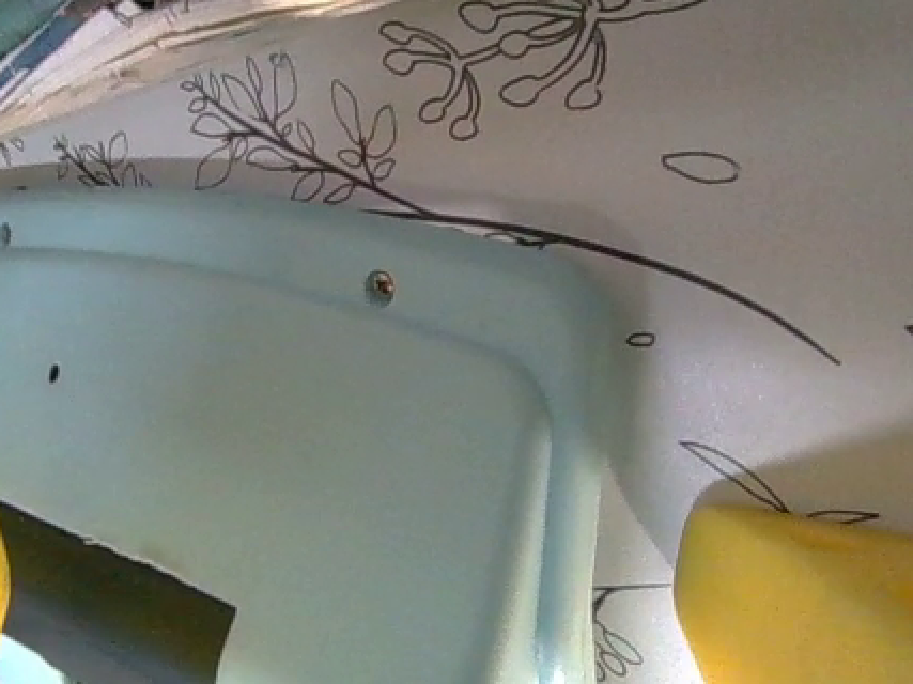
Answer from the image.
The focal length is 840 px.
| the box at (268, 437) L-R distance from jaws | Left by 1 cm. |
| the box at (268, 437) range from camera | 9 cm. |
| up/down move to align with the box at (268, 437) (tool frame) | Up by 1 cm. |
